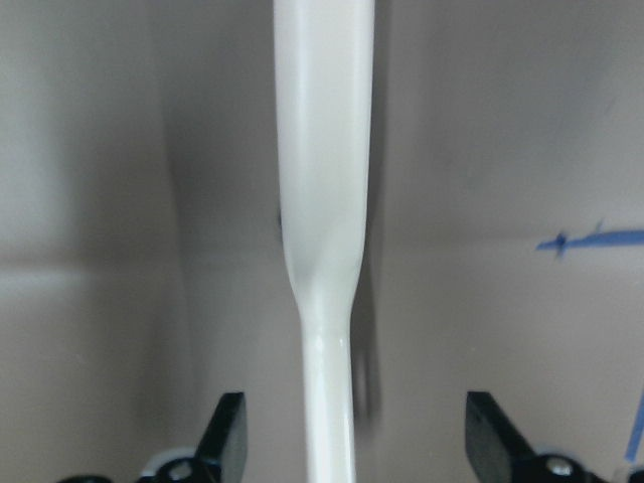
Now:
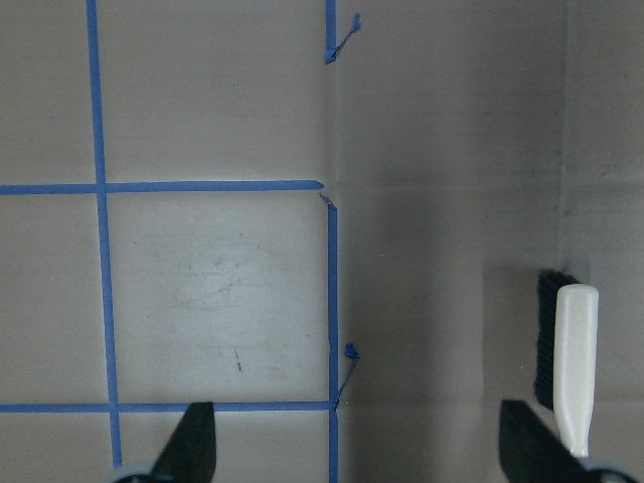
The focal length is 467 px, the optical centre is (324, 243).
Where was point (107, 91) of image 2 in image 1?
out of view
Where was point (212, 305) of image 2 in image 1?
out of view
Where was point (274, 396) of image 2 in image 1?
out of view
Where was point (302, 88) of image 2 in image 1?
out of view
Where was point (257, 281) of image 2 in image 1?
out of view
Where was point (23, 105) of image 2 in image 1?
out of view
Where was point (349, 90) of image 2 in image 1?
out of view
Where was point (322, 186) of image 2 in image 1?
out of view
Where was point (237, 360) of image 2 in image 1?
out of view
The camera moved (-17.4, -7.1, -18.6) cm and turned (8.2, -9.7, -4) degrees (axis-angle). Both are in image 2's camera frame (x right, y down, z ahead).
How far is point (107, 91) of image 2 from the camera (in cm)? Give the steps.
Same point in image 1: out of view, so can't triangulate
Estimated depth ~ 47.5 cm
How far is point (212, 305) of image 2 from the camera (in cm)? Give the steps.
Same point in image 1: out of view, so can't triangulate
Estimated depth ~ 49.6 cm
